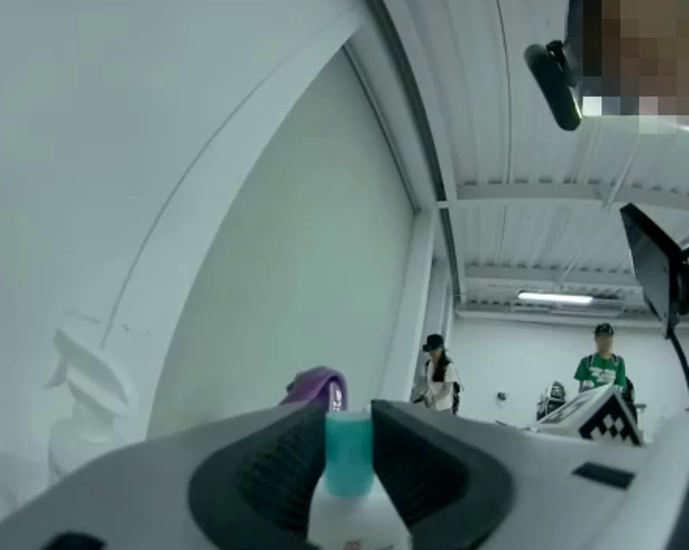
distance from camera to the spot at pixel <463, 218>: 250.2 cm.
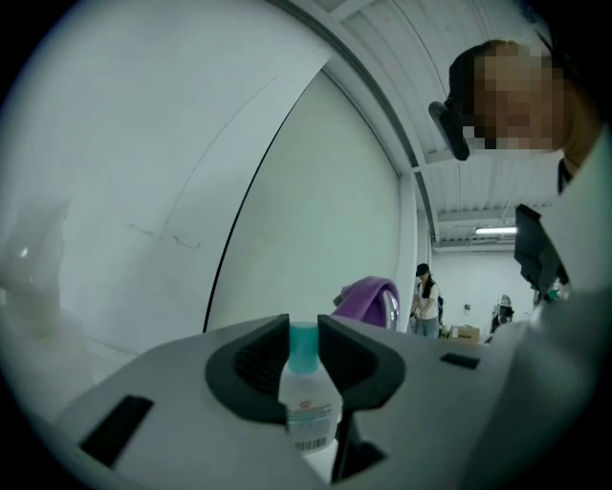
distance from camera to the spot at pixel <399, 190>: 157.9 cm.
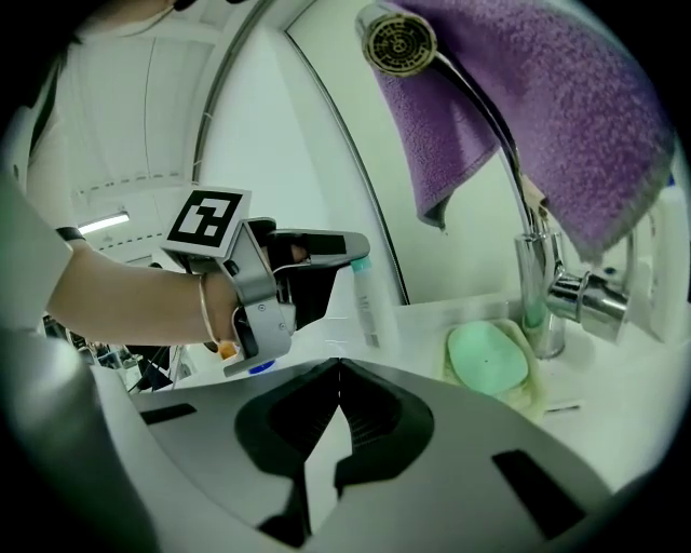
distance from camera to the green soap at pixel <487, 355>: 10.0 cm.
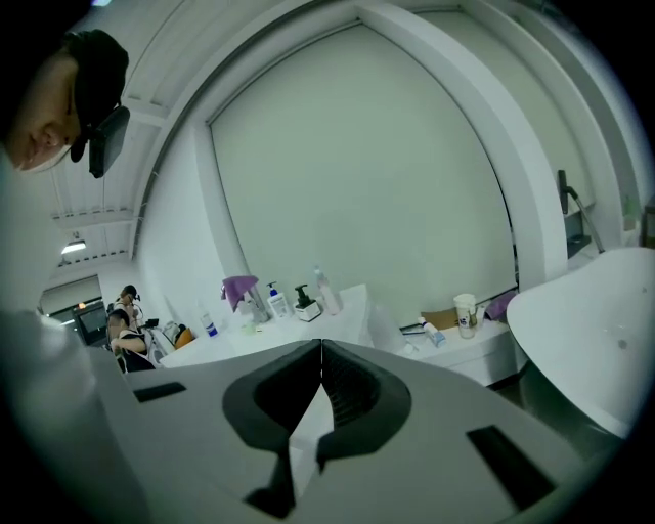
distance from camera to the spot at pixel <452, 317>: 58.7 cm.
